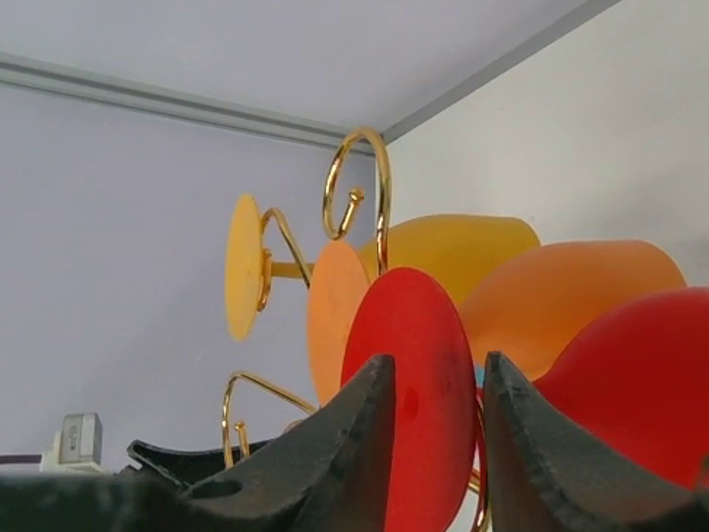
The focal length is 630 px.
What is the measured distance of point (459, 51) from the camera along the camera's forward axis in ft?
2.36

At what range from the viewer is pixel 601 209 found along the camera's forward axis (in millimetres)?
549

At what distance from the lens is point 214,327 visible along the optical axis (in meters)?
0.87

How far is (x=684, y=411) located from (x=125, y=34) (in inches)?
28.10

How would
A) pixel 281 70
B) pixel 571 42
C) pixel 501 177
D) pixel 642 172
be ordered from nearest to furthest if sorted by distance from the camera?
1. pixel 642 172
2. pixel 571 42
3. pixel 501 177
4. pixel 281 70

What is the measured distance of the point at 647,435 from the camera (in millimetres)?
178

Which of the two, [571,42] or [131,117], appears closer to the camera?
[571,42]

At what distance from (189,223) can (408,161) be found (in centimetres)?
30.4

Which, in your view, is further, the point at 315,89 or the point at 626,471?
the point at 315,89

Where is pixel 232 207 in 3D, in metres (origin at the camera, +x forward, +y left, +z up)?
(0.898, 0.163, 0.079)

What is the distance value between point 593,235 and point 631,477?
522 mm

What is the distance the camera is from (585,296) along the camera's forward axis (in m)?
0.27

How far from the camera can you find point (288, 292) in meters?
0.92

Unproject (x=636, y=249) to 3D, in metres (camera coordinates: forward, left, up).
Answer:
(0.296, -0.140, 0.008)

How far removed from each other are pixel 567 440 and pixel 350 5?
0.63 meters

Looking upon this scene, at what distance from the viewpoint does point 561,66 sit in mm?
619

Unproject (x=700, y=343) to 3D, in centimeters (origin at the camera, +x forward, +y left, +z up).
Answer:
(19.0, -11.3, -2.5)

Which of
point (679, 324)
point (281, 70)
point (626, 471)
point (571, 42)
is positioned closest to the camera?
point (626, 471)

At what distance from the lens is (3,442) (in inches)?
29.51

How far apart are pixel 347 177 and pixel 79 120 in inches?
14.22

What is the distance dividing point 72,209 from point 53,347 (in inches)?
6.55

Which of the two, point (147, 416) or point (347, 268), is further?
point (147, 416)

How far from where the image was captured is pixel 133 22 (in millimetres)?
708
